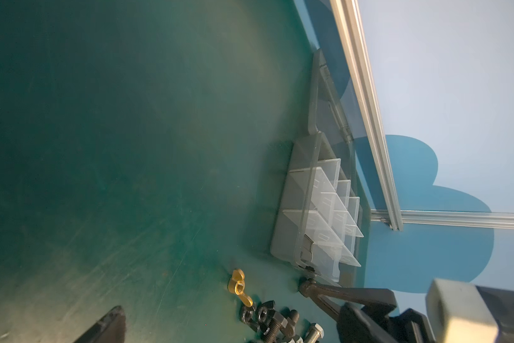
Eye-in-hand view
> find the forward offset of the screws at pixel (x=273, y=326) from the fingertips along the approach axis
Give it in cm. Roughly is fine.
11 cm ahead.
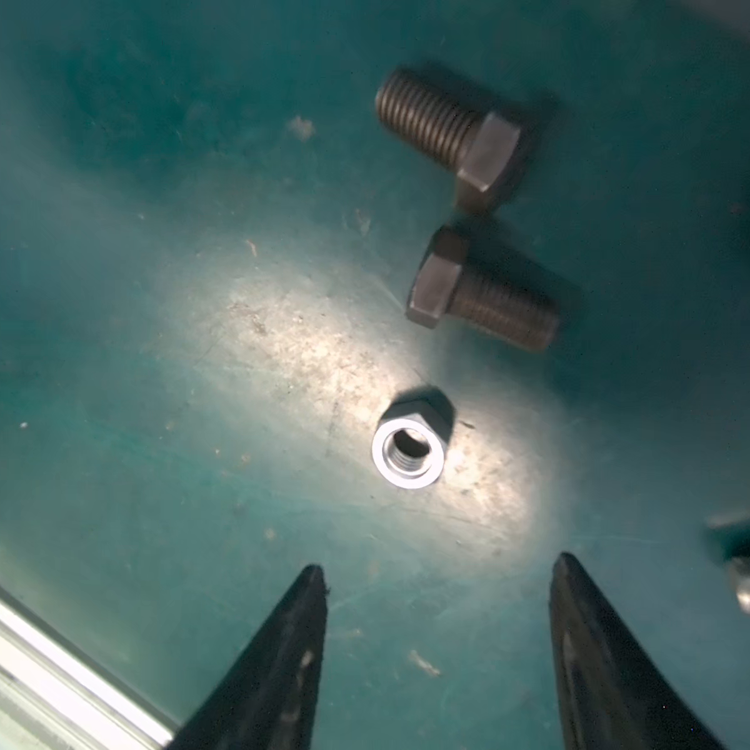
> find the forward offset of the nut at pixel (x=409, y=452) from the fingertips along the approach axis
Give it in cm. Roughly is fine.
5 cm ahead.
